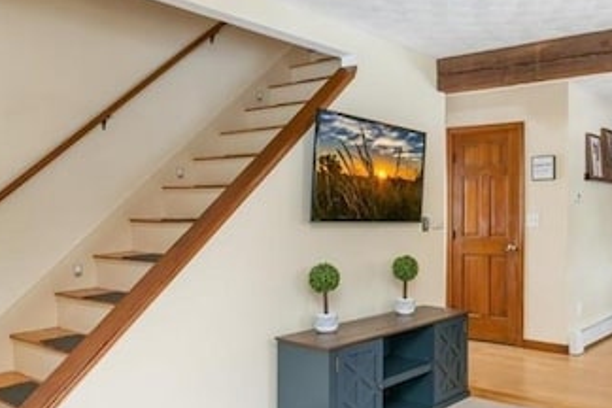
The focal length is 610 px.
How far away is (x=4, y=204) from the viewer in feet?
12.5

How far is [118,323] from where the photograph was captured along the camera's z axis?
286cm

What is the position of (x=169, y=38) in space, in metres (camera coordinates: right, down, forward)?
(-0.92, -1.16, 4.54)

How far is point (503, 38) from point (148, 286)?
280 centimetres

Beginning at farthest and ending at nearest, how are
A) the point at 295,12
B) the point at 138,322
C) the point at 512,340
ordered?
the point at 512,340 > the point at 295,12 > the point at 138,322

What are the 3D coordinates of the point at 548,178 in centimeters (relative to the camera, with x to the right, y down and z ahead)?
(215, -23, 510)

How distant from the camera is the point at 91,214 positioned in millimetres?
4141

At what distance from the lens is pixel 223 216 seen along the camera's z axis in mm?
3249

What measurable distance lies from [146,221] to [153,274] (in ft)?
3.80

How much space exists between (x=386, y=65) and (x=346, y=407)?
2.31 metres

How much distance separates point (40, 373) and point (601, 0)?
3.68 metres

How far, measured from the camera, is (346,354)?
3.20 meters

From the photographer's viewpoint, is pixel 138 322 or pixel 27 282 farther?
pixel 27 282

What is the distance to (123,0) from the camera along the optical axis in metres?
4.32

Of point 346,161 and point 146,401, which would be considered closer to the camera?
point 146,401

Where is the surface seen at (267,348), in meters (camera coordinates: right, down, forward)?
(-0.20, 0.80, 3.44)

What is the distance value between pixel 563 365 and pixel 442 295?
1174 millimetres

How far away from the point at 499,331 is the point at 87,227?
3.59m

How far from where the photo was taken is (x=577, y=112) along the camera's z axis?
16.8 feet

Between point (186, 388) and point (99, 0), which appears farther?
point (99, 0)

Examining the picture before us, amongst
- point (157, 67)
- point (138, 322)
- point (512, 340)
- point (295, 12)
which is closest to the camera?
point (138, 322)

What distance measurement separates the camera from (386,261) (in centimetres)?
417

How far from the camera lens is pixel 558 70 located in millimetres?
3976
